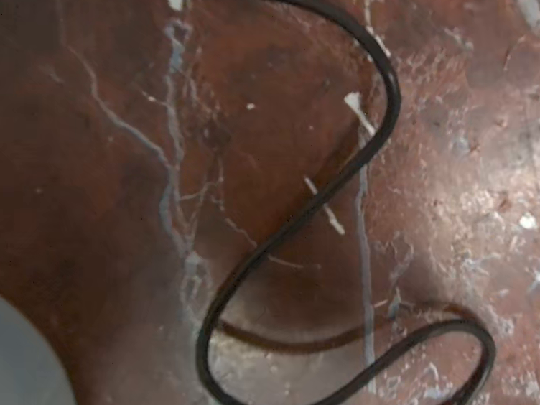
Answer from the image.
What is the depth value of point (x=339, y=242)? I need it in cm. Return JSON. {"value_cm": 11.5}
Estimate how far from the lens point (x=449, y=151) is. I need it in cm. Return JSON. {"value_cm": 10.6}
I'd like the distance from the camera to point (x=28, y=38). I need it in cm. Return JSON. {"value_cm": 11.0}
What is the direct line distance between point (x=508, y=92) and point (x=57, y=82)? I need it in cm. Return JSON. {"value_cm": 9.7}
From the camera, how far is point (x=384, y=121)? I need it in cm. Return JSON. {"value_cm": 9.7}
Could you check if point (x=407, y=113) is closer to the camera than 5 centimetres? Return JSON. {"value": false}
